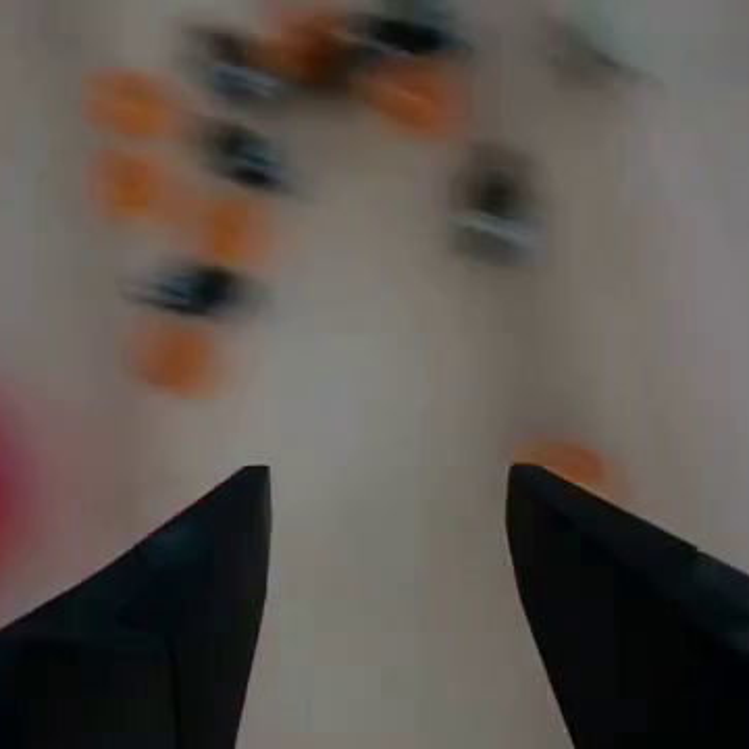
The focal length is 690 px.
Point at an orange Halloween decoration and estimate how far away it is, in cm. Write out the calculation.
Pixel: (127, 94)
Edge pixels: (88, 104), (169, 104)
Size in pixels = 169 − 88 = 81 px
Physical size ≈ 3.0 cm
Depth = focal length × physical size / size in pixels = 690 × 3.0 / 81 = 25.6 cm
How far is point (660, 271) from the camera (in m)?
0.211
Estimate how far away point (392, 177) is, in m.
0.226
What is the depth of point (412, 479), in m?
0.209
